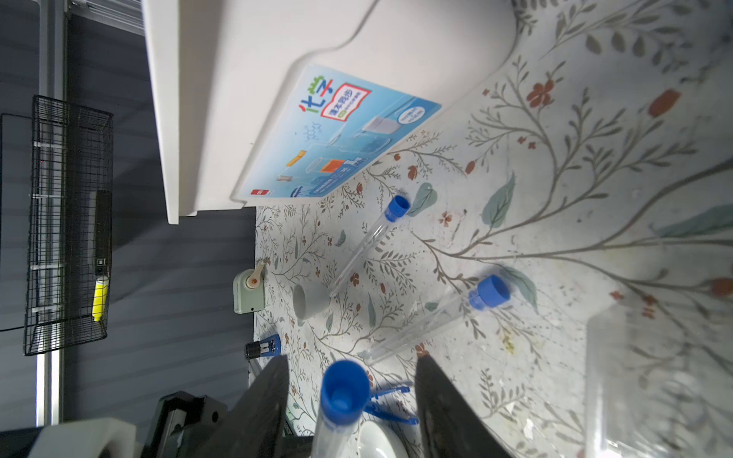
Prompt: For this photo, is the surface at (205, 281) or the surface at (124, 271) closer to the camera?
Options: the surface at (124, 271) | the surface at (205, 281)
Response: the surface at (124, 271)

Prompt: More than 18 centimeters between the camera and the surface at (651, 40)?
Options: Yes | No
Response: No

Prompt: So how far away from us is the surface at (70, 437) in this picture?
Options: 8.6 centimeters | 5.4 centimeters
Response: 8.6 centimeters

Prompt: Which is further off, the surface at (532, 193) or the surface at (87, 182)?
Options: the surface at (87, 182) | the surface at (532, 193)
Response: the surface at (87, 182)

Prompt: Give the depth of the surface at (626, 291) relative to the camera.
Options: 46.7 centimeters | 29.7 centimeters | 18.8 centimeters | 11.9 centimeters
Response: 11.9 centimeters

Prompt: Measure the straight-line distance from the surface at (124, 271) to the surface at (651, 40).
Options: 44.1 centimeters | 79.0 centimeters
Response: 79.0 centimeters

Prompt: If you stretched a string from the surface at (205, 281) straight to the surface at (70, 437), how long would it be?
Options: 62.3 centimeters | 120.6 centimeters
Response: 62.3 centimeters

